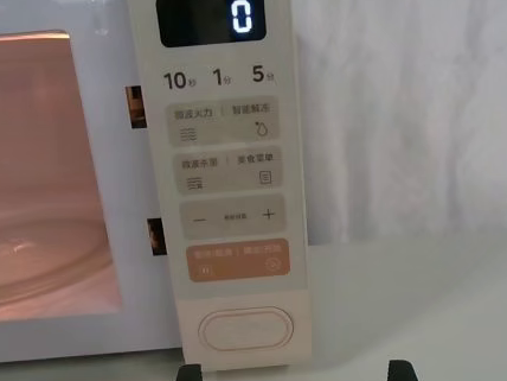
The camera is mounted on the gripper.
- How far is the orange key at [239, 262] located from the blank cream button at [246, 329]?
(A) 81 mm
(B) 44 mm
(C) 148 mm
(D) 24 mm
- (B) 44 mm
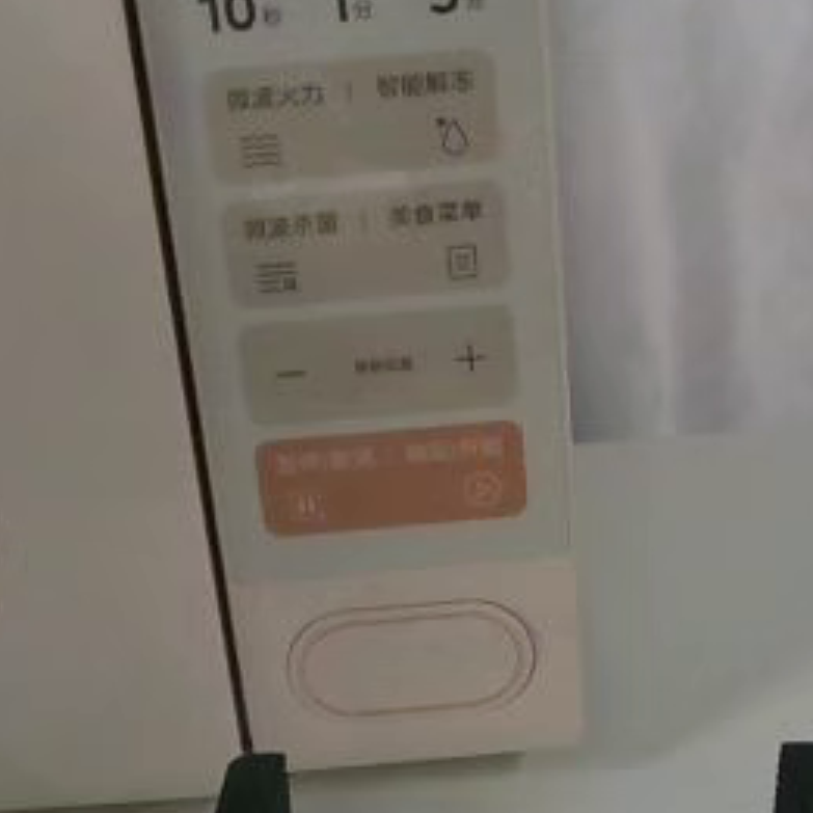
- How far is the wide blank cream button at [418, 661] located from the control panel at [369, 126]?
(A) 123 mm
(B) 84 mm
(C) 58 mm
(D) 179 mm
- (A) 123 mm
